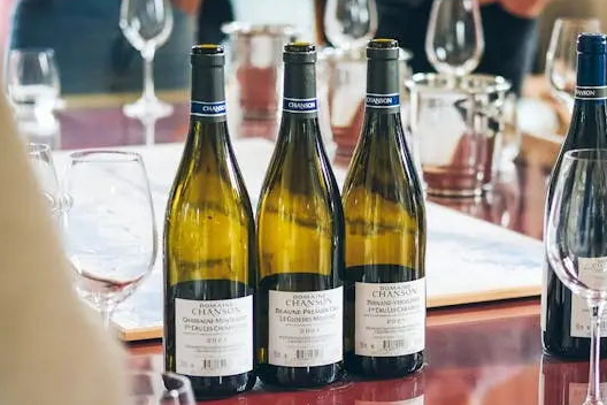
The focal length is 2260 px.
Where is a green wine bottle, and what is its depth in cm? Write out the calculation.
Location: (210, 249)
Endpoints: (207, 45), (210, 397)
Size in pixels = √((210 − 207)² + (397 − 45)²) = 352 px
Actual size ≈ 28.5 cm
Distance from the camera = focal length × actual size / size in pixels = 2260 × 28.5 / 352 = 183.0 cm
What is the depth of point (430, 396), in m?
1.837
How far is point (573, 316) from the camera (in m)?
1.945
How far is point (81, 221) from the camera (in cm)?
178.4
